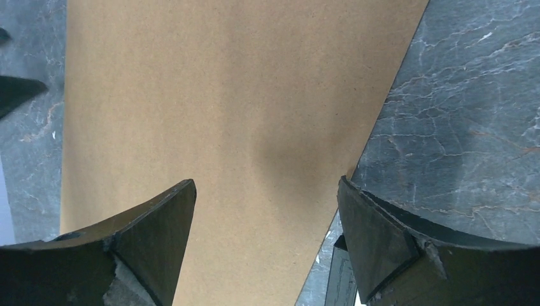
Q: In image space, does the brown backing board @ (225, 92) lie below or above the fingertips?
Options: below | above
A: above
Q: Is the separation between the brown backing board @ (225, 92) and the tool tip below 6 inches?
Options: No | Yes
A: Yes
